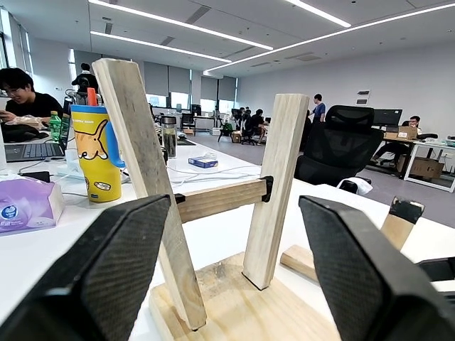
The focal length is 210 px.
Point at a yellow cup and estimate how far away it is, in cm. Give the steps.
Pixel: (90, 120)
Edge pixels: (89, 106), (105, 201)
Size in the image = sqrt((105 - 89)**2 + (201 - 106)**2) = 96 px
True size ~ 20.8 cm
Distance = focal length * true size / size in the image = 210 * 20.8 / 96 = 45.5 cm
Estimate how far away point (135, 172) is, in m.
0.146
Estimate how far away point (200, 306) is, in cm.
18.7
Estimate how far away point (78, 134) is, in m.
0.452
